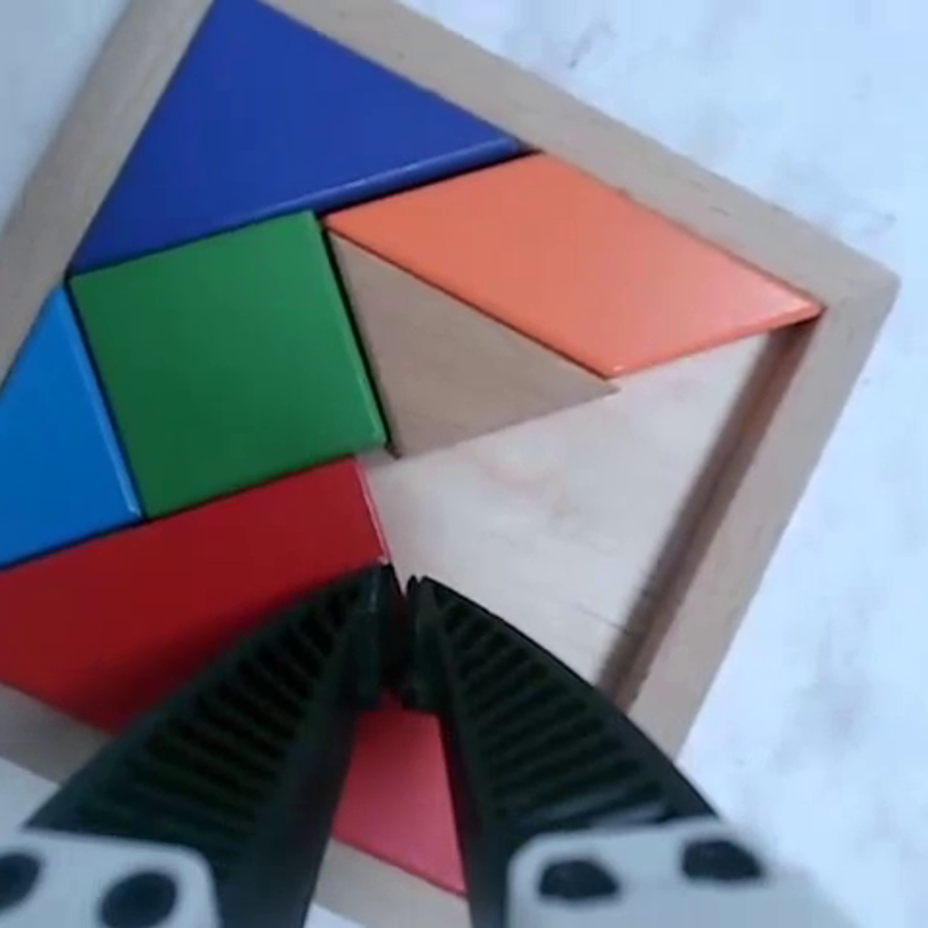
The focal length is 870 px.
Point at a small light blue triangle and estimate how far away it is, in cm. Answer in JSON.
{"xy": [26, 466], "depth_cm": 13.3}
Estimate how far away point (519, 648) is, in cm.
11.1
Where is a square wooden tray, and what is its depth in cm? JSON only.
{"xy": [768, 466], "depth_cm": 14.3}
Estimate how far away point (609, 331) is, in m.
0.142
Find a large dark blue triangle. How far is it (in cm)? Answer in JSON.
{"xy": [277, 126], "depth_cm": 13.9}
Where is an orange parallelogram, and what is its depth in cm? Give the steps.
Position in the image: (565, 261)
Opposite edges: (533, 339), (612, 190)
Apparent size = √((612 − 533)² + (339 − 190)²) = 169 px
Real size ≈ 2.8 cm
Distance from the camera = focal length × real size / apparent size = 870 × 2.8 / 169 = 14.4 cm
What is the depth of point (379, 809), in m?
0.139
